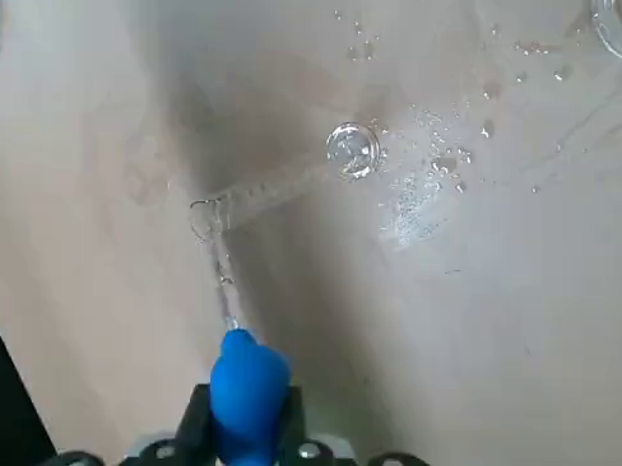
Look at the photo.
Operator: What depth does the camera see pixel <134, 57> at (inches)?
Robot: Roughly 25.5 in
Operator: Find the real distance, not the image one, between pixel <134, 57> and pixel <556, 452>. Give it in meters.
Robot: Roughly 0.689 m
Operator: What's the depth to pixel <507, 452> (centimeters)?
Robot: Roughly 55.8 cm
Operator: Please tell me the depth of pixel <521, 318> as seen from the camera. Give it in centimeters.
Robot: Roughly 49.9 cm
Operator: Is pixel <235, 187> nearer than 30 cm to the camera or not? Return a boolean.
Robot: False
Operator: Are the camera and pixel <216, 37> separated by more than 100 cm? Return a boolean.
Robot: False
